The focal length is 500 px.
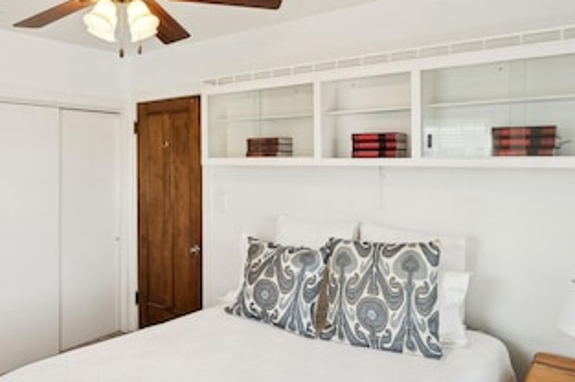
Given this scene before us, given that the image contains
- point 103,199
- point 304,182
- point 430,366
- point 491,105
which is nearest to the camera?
point 430,366

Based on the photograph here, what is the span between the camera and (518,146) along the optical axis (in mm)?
2553

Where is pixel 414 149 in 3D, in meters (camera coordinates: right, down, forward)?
(0.64, -0.22, 2.74)

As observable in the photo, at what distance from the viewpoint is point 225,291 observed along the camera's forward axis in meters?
3.70

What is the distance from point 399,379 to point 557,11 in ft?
6.20

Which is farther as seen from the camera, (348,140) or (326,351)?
(348,140)

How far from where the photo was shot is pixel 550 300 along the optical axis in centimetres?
268

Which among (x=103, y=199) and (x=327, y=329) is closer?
(x=327, y=329)

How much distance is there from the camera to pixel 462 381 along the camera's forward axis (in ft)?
7.02

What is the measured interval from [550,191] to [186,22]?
2360 mm

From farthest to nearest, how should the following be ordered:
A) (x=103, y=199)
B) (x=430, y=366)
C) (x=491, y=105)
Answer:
(x=103, y=199) → (x=491, y=105) → (x=430, y=366)

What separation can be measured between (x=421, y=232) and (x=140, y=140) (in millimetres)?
2440

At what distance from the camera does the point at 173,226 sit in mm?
3959

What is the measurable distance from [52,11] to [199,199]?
79.7 inches

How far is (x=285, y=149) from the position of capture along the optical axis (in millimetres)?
3251

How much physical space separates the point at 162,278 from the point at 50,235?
964 mm

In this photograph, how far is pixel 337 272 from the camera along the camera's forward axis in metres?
2.65

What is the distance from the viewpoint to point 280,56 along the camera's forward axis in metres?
3.42

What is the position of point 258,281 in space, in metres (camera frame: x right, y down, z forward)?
(-0.18, 0.50, 2.77)

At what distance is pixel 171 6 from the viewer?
2.99 m

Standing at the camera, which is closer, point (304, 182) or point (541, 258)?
point (541, 258)

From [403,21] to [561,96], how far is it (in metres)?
0.92

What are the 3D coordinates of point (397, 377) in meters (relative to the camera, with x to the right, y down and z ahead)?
(0.43, 0.75, 2.14)
